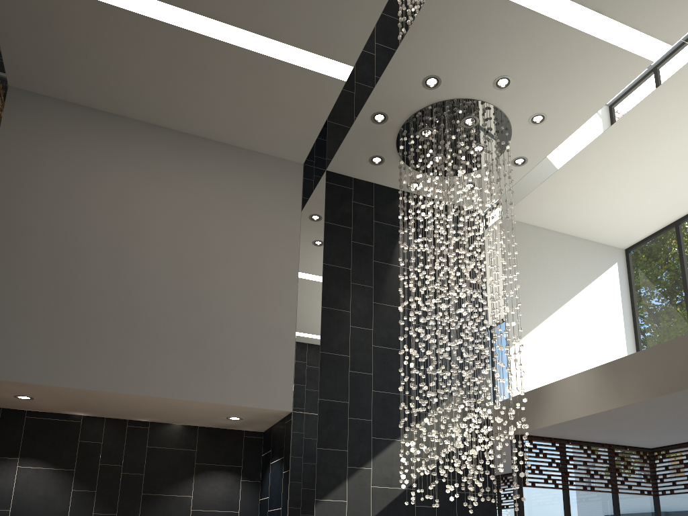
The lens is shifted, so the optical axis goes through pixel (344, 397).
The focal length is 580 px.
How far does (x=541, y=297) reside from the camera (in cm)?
810

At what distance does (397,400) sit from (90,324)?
3.43m

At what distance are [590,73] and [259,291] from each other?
13.2 feet

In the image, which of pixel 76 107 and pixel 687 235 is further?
pixel 687 235

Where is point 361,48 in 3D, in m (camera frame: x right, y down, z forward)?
(0.16, -3.30, 5.48)

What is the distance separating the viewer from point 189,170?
6.56m

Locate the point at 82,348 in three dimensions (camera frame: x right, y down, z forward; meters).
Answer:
(-2.57, -0.48, 5.69)

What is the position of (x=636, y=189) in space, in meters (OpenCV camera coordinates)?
(3.79, -2.69, 7.51)

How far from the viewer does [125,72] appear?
5.82 metres

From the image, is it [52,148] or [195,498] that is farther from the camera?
[195,498]

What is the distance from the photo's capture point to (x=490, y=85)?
5884mm

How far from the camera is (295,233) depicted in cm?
688

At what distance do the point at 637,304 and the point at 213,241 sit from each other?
6.26 m

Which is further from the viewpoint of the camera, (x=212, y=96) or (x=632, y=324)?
(x=632, y=324)

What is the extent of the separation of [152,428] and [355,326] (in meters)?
2.75

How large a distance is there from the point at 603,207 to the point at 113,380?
21.9 feet

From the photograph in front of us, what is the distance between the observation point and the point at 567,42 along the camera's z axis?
5.37 metres

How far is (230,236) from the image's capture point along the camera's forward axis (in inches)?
258

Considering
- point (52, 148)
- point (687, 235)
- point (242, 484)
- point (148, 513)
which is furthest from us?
point (687, 235)

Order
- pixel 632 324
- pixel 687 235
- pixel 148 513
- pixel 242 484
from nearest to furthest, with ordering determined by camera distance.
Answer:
pixel 148 513
pixel 242 484
pixel 687 235
pixel 632 324

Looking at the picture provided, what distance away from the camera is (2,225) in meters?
5.68

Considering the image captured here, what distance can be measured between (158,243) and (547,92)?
14.3ft

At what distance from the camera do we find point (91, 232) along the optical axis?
5989 millimetres
